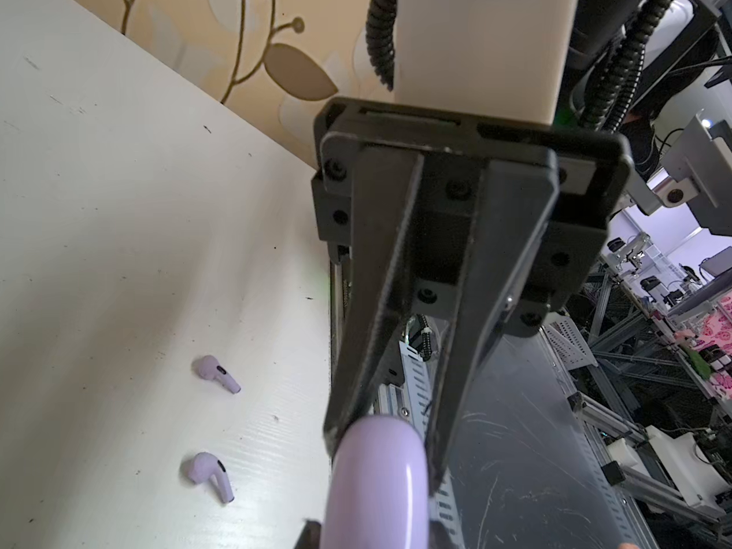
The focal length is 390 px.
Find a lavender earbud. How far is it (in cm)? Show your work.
Position in the image: (207, 466)
Endpoints: (191, 461), (231, 486)
Span in the image = sqrt((231 - 191)^2 + (486 - 461)^2) = 47 px
Actual span: about 2.6 cm
Distance = focal length * actual span / span in the image = 390 * 2.6 / 47 = 21.6 cm
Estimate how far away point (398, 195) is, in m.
0.118
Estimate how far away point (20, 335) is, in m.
0.212
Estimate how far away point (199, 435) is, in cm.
24.2
